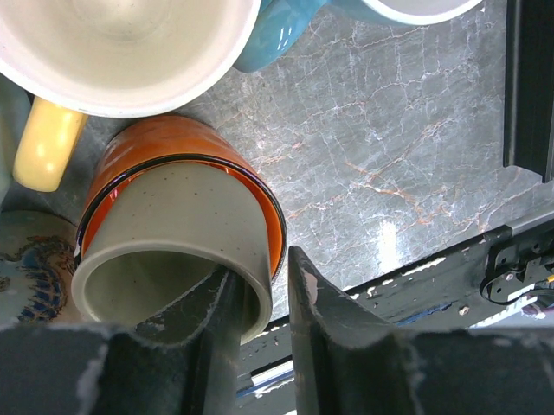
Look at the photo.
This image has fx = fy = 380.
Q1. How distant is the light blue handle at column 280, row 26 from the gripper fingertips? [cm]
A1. Approximately 8.4 cm.

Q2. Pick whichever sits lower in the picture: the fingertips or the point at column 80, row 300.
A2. The point at column 80, row 300.

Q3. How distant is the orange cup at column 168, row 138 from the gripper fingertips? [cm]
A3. Approximately 6.3 cm.

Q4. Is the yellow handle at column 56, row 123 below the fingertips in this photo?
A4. No.

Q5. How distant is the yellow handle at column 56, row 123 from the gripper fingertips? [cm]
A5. Approximately 8.5 cm.

